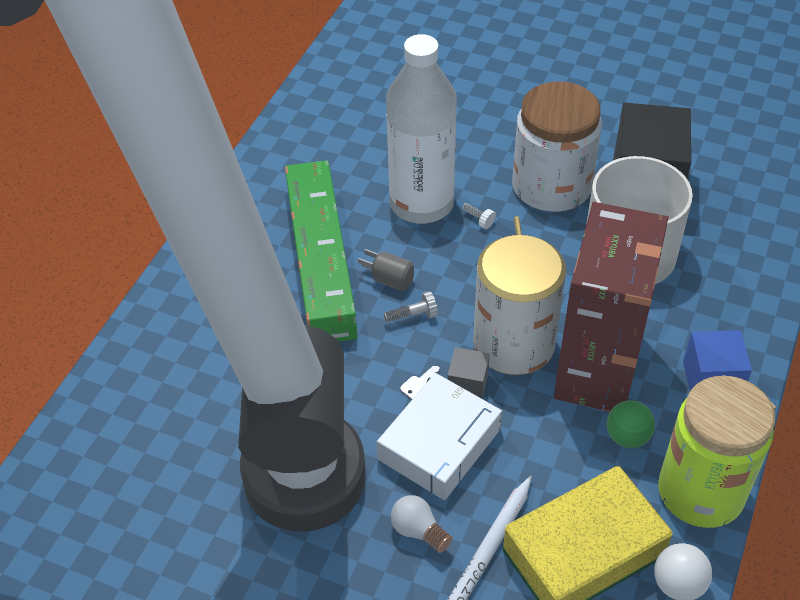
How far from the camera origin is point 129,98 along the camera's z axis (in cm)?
59.9

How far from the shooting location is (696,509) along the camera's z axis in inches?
35.39

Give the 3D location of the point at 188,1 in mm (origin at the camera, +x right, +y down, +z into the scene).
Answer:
(-450, -635, 2444)

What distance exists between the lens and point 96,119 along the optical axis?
2209 millimetres

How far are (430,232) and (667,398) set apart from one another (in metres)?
0.285

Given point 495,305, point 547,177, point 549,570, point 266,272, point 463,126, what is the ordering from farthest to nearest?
1. point 463,126
2. point 547,177
3. point 495,305
4. point 549,570
5. point 266,272

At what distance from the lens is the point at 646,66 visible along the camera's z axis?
4.227ft

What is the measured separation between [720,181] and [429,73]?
0.345 m

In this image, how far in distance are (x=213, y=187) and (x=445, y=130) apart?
0.433 meters

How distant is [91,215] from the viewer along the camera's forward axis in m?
2.047

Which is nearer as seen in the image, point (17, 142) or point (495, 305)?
point (495, 305)

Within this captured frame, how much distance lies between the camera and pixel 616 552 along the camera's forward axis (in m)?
0.867

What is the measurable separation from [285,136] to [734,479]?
1.988 feet

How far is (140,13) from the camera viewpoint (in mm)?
568

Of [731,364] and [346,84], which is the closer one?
[731,364]

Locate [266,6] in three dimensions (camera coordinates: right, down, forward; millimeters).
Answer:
(-282, -620, 2428)

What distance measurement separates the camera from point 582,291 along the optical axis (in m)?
0.886
